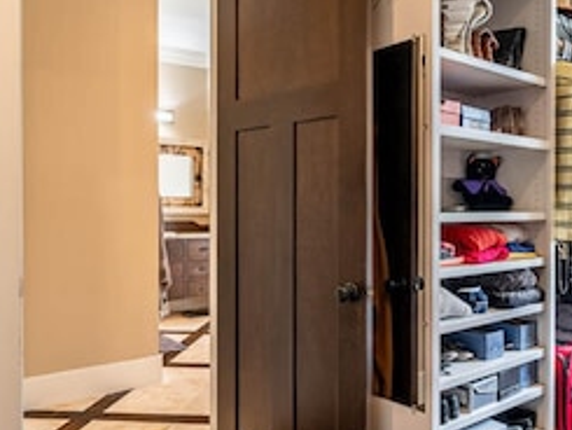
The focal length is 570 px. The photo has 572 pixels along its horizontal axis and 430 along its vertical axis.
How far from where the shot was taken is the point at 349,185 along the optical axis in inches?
70.6

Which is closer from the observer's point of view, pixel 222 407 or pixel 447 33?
pixel 447 33

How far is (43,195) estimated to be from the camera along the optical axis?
319 centimetres

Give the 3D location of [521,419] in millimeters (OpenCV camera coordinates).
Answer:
(959, 822, 2238)

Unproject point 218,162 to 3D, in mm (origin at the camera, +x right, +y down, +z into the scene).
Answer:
(-270, -218, 2349)

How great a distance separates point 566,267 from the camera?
229cm

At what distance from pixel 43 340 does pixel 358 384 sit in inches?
82.6

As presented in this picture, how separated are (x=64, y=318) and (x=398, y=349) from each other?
2174 millimetres

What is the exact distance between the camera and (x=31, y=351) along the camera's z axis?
314 cm

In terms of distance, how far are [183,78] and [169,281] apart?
238cm

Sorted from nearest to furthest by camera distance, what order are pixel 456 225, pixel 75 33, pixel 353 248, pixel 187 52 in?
pixel 353 248, pixel 456 225, pixel 75 33, pixel 187 52

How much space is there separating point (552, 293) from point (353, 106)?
1.14 m

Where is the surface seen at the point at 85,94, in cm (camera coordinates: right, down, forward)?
(-113, -69, 329)

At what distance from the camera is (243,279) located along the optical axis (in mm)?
2249

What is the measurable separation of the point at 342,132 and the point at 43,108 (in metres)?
2.04

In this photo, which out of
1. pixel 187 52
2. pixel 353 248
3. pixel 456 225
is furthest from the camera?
pixel 187 52

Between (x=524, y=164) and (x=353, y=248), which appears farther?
(x=524, y=164)

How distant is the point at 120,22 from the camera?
3.40m

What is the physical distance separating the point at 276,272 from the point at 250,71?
773 millimetres

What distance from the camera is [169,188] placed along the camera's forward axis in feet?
20.6

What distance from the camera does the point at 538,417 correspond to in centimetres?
223

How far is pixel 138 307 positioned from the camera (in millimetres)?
3526
